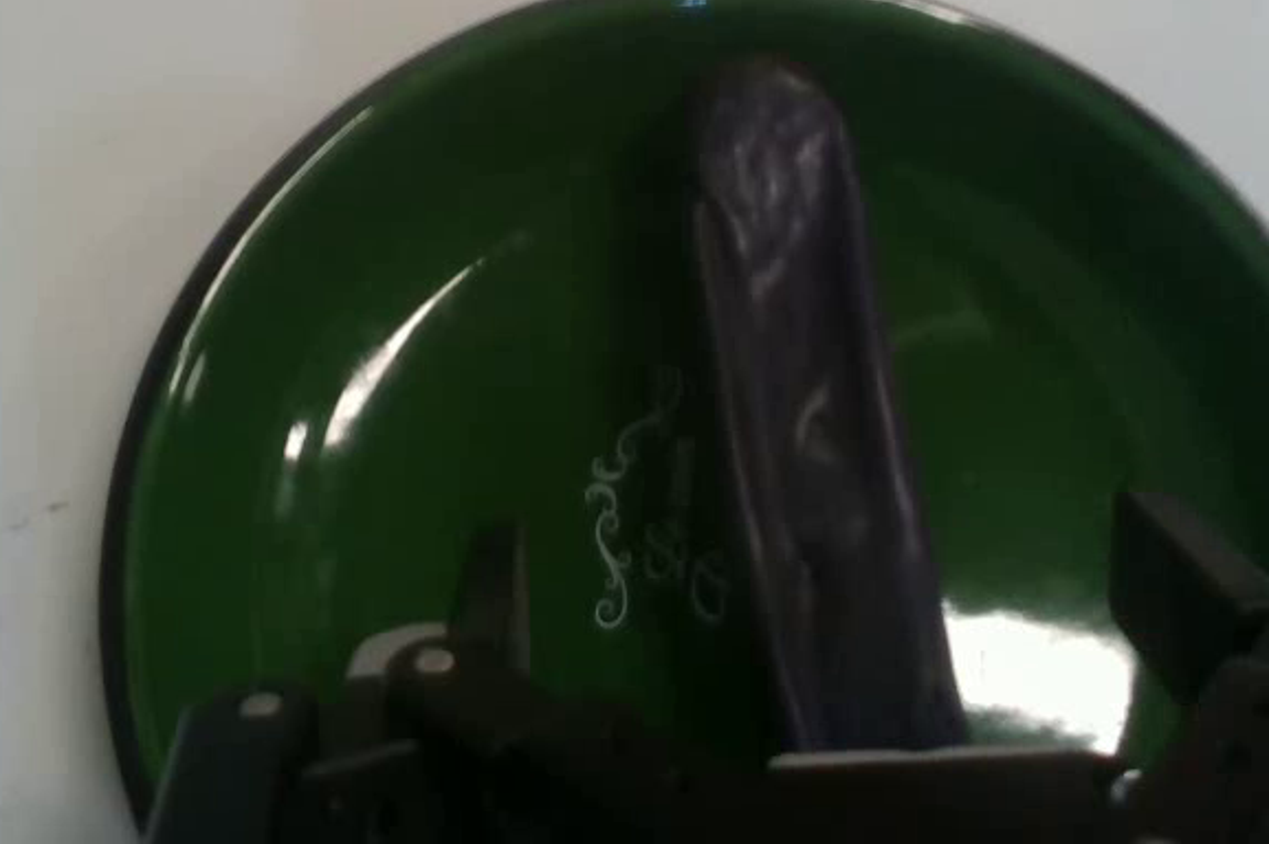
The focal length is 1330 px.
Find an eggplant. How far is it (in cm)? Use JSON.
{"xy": [808, 451], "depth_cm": 22.2}
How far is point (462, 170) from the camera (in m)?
0.26
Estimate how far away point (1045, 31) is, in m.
0.30
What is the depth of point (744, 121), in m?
0.24
